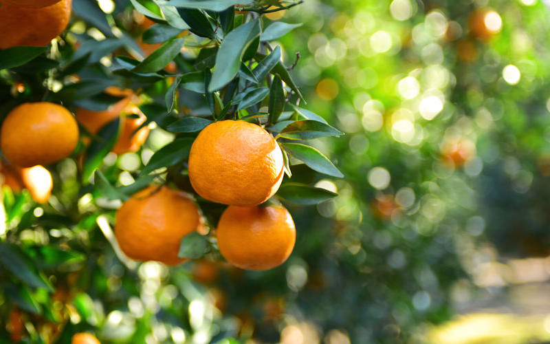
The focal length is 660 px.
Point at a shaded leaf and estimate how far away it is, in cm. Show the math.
Location: (232, 54)
Opposite edges: (210, 91), (254, 19)
Apparent size = √((254 − 210)² + (91 − 19)²) = 84 px
Physical size ≈ 5.6 cm
Distance = focal length × physical size / apparent size = 660 × 5.6 / 84 = 44.0 cm
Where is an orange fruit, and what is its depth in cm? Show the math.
Location: (235, 164)
Opposite edges: (189, 154), (282, 173)
Apparent size = √((282 − 189)² + (173 − 154)²) = 95 px
Physical size ≈ 6.9 cm
Distance = focal length × physical size / apparent size = 660 × 6.9 / 95 = 47.9 cm
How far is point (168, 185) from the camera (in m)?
0.603
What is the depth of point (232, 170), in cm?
47.5
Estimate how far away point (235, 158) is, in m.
0.474
